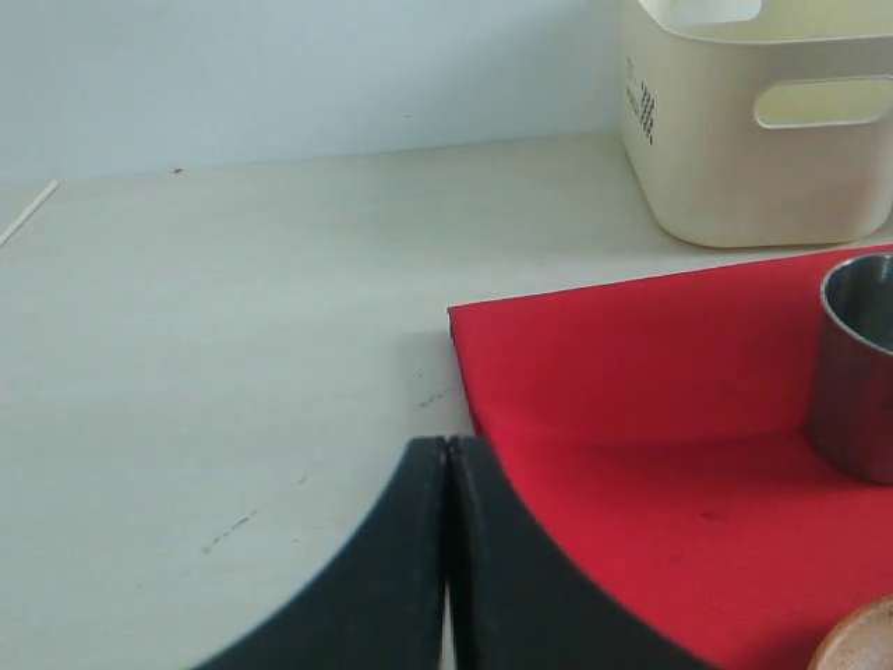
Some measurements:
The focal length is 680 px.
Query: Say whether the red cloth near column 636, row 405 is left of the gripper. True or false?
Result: false
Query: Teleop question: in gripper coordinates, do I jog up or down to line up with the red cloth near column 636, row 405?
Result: down
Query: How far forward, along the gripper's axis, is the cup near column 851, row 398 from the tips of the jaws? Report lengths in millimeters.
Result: 151
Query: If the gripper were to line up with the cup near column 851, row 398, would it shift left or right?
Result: right
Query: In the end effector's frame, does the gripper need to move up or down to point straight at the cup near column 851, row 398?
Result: down
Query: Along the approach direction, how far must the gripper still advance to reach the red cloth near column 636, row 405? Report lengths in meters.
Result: 0.206
